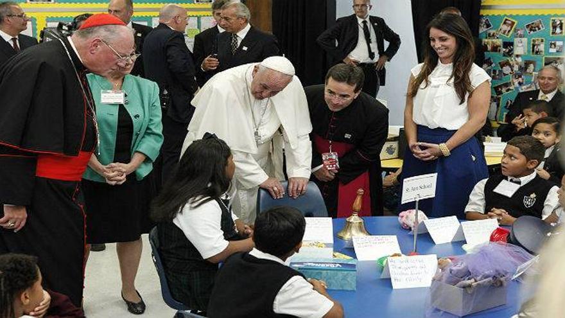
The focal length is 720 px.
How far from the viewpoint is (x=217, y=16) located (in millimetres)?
6766

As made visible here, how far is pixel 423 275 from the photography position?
9.53ft

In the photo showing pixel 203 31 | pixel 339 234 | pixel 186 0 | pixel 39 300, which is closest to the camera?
pixel 39 300

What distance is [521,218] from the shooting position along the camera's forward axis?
3.07 m

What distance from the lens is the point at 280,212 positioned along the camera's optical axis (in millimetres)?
2684

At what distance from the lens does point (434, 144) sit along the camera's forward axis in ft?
14.5

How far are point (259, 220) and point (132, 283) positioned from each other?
6.82 feet

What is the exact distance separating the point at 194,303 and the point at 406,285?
997mm

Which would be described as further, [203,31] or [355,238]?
[203,31]

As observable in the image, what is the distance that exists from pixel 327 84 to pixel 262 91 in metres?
0.47

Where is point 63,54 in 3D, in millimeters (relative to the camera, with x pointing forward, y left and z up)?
(3080, 940, 446)

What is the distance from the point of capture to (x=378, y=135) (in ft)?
15.0

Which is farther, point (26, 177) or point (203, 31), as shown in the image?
point (203, 31)

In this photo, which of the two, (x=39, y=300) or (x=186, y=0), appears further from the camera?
(x=186, y=0)

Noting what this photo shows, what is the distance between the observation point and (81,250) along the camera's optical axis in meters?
3.36

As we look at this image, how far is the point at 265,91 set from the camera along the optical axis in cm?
403

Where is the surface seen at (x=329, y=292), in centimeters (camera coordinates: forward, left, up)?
(280, -18, -52)

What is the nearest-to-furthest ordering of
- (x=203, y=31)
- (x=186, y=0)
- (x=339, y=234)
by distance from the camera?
(x=339, y=234) → (x=203, y=31) → (x=186, y=0)

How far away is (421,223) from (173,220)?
4.03 ft

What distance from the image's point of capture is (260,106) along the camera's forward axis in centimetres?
423

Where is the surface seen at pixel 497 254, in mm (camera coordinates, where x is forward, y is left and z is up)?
(2551, -765, -340)

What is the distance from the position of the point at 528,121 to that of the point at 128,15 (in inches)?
145

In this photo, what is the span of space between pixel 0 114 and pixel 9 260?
662 mm
